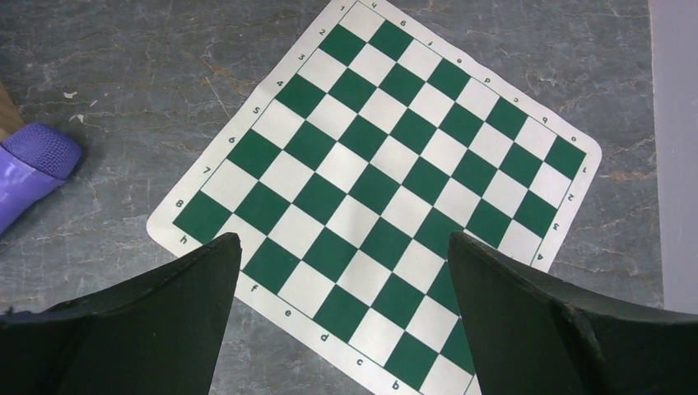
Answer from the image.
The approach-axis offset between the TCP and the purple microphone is 11.4 cm.
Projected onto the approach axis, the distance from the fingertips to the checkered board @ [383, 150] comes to 17.6 cm.
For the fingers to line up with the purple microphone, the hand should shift 23.3 cm to the left.
